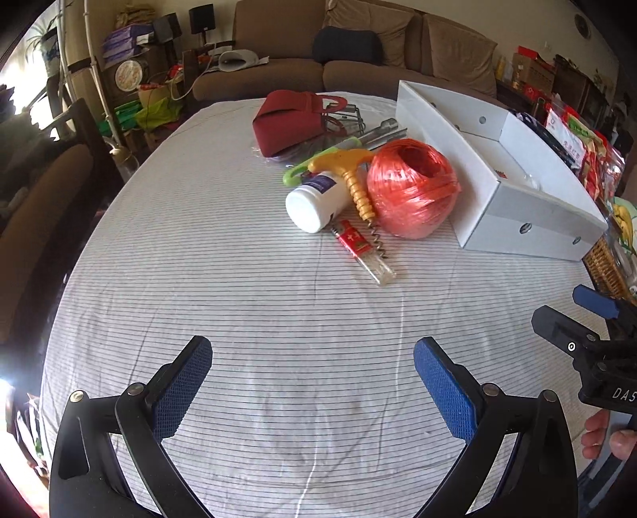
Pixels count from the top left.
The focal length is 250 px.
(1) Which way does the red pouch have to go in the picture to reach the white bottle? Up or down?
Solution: down
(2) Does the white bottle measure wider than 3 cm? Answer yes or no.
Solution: yes
